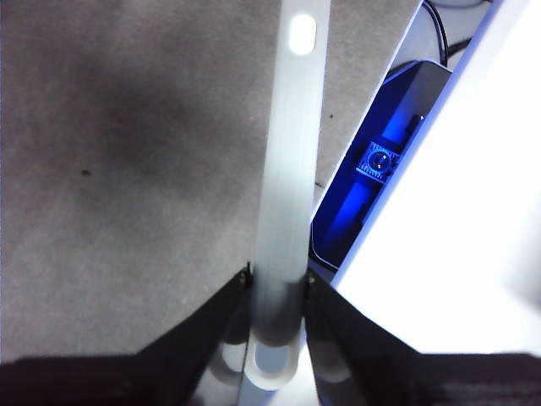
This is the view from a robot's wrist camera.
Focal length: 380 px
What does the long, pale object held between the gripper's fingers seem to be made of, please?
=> It seems to be made of smooth plastic.
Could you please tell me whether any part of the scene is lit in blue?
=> Yes, there is.
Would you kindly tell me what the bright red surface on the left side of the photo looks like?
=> The surface on the left is actually grey rather than bright red, and it looks speckled.
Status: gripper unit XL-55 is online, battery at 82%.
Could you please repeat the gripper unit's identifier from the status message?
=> The gripper unit's identifier is XL-55.
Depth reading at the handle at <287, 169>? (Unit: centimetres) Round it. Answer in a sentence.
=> The distance between the camera and the handle at <287, 169> comes out to 12 centimeters.
